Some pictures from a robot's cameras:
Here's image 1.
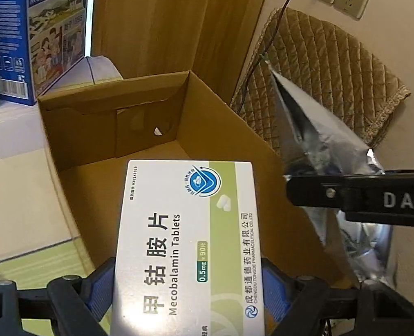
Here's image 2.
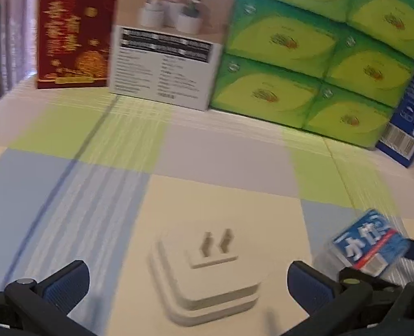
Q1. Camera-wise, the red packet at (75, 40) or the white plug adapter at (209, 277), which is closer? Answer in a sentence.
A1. That would be the white plug adapter.

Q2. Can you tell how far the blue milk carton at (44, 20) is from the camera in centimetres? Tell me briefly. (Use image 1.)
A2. Somewhere near 42.4 centimeters.

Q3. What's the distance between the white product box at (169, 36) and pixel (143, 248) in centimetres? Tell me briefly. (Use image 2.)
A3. 24.3 centimeters or so.

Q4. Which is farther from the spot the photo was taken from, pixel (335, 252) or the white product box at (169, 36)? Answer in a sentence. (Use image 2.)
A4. It's the white product box at (169, 36).

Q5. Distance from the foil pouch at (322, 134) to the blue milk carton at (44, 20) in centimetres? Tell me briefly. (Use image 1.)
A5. About 48.6 centimeters.

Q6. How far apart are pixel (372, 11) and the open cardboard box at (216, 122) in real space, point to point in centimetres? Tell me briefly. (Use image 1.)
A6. 51.1 centimeters

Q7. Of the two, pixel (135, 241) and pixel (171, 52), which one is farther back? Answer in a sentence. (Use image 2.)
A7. Pixel (171, 52) is farther.

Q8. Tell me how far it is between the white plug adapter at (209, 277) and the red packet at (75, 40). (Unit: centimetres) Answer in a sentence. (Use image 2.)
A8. That's roughly 31.1 centimeters.

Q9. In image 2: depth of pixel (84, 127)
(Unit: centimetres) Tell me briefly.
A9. Around 30.1 centimeters.

